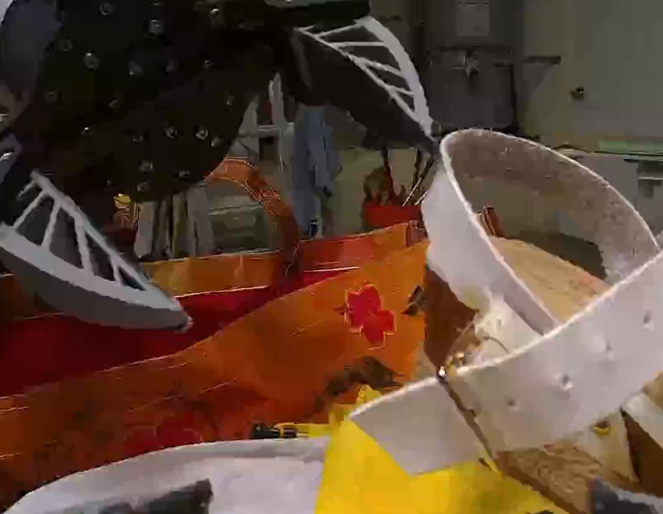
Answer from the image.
The ankle strap located at (553,351) sits 0.112 m from the camera.
The range from the camera to point (501,27) is 3.394 m.
From the lens, point (252,185) is about 0.522 m away.
